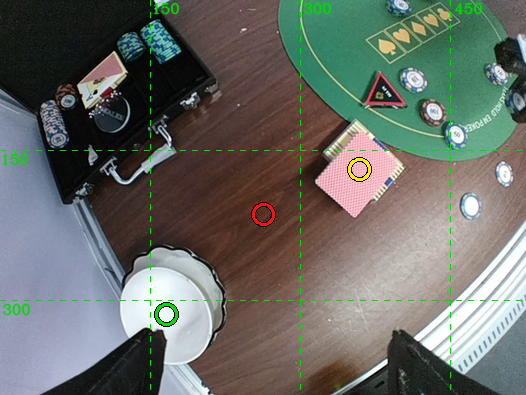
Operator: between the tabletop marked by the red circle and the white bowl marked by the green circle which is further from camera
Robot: tabletop
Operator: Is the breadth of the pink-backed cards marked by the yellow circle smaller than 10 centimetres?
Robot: yes
